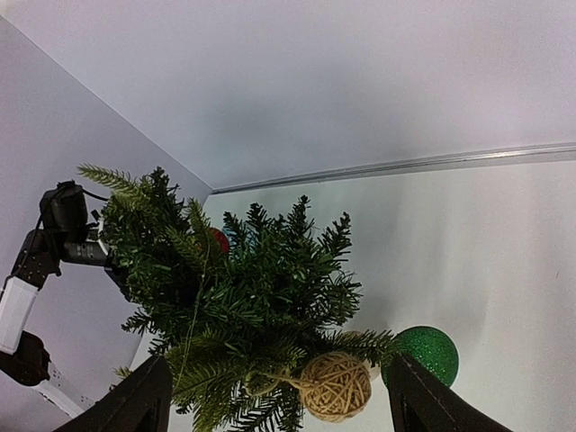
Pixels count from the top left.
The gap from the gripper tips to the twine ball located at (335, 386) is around 12 cm.
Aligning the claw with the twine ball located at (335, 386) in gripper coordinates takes 4 cm to the right and 10 cm down.
